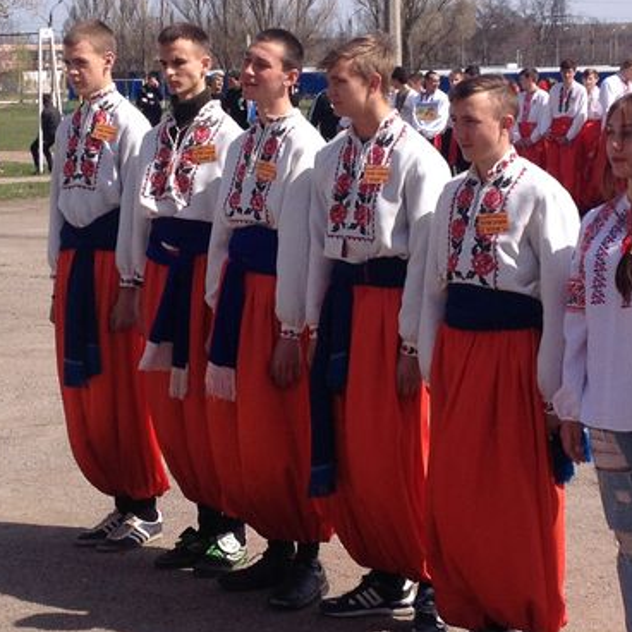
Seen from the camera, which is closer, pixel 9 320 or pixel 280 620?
pixel 280 620

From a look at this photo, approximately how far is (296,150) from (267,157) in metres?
0.12

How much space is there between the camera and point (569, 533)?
24.7 feet

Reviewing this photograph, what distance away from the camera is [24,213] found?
77.2 feet

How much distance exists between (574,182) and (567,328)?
15.5 m

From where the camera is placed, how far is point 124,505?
7450mm

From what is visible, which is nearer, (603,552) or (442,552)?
(442,552)

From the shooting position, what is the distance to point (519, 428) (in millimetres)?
5555

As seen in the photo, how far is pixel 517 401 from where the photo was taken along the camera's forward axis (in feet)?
18.2

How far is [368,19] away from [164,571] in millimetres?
72643

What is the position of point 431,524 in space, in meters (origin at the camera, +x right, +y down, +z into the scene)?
(0.38, 0.68, 5.80)

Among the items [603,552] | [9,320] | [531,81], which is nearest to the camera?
[603,552]

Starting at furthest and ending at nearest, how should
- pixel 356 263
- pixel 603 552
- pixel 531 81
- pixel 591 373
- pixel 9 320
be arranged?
pixel 531 81 > pixel 9 320 > pixel 603 552 > pixel 356 263 > pixel 591 373

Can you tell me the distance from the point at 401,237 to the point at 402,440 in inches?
27.3

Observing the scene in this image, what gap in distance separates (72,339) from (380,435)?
177cm

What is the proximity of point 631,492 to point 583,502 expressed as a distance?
2.91m

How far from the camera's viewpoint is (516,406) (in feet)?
18.2

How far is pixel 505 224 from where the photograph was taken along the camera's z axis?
5538mm

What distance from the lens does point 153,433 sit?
736 cm

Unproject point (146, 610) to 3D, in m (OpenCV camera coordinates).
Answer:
(-0.62, 1.08, 6.54)

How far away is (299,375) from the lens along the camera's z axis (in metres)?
6.43

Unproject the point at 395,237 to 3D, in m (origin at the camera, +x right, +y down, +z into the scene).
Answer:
(0.27, -0.27, 6.04)

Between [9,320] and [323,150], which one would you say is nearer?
[323,150]
